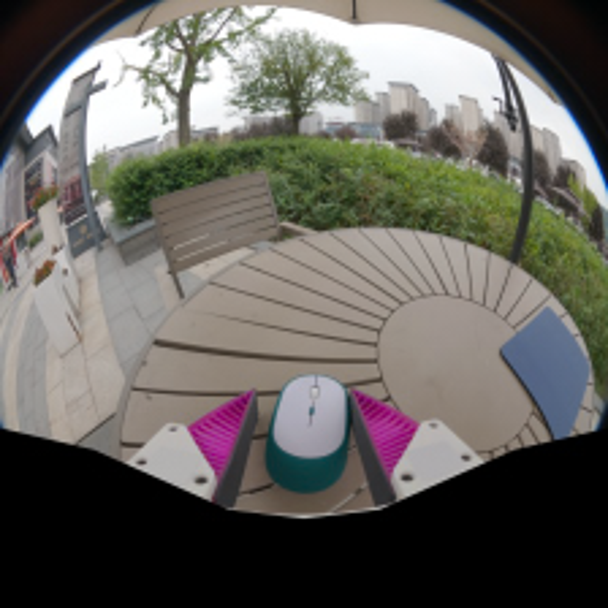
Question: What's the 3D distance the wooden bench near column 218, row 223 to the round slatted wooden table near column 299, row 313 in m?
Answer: about 0.653 m

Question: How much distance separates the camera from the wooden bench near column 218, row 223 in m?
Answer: about 0.787 m

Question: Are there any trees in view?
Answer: Yes, there are trees in the background.

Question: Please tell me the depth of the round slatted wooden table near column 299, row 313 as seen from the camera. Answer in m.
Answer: about 0.293 m

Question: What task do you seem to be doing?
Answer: Picking up or placing a computer mouse

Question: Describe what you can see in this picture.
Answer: A gripper with pink-ribbed fingers is around a white and teal computer mouse at a round slatted outdoor table with a flat blue object on it, with a slatted seat, a green hedge, trees and city buildings beyond.

